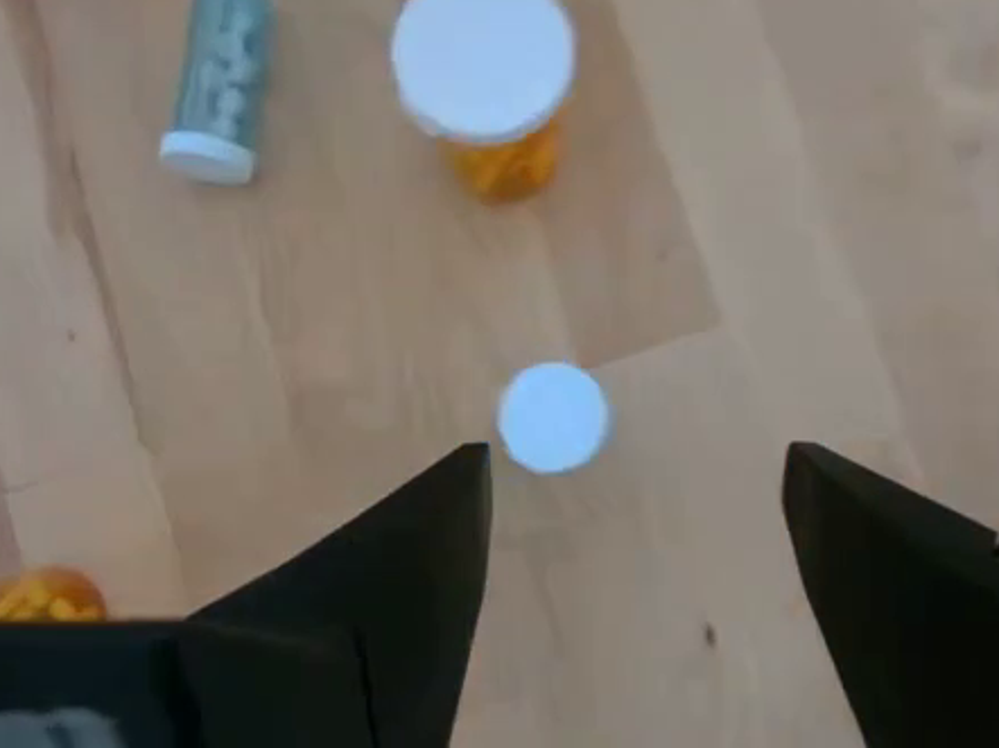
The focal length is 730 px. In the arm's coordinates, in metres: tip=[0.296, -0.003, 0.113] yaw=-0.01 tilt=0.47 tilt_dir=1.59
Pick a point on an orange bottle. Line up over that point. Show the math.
Orange bottle: at (489, 66)
Spot straight below the gripper: (606, 445)
Gap right in the picture ≈ -0.031 m
Gap up in the picture ≈ 0.094 m
Picture right, in the arm's axes = (cos(yaw), sin(yaw)) = (cos(-0.01), sin(-0.01)) = (1.000, -0.010)
Picture up, in the arm's axes = (-sin(yaw), cos(yaw)) = (0.010, 1.000)
Move = gap right × picture right + gap up × picture up = -0.031 × (1.000, -0.010) + 0.094 × (0.010, 1.000) = (-0.030, 0.094) m
New position = tip + move = (0.296, -0.003) + (-0.030, 0.094) = (0.266, 0.091) m
Length of the move = √((-0.030)² + 0.094²) = 0.099 m
Lined up before the move (within 0.02 m)? 0.099 ≥ 0.02, so no
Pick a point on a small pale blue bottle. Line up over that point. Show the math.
Small pale blue bottle: at (557, 419)
Spot straight below the gripper: (606, 445)
Gap right in the picture ≈ -0.014 m
Gap up in the picture ≈ 0.008 m
Picture right, in the arm's axes = (cos(yaw), sin(yaw)) = (cos(-0.01), sin(-0.01)) = (1.000, -0.010)
Picture up, in the arm's axes = (-sin(yaw), cos(yaw)) = (0.010, 1.000)
Move = gap right × picture right + gap up × picture up = -0.014 × (1.000, -0.010) + 0.008 × (0.010, 1.000) = (-0.014, 0.008) m
New position = tip + move = (0.296, -0.003) + (-0.014, 0.008) = (0.282, 0.005) m
Length of the move = √((-0.014)² + 0.008²) = 0.016 m
Lined up before the move (within 0.02 m)? 0.016 < 0.02, so yes
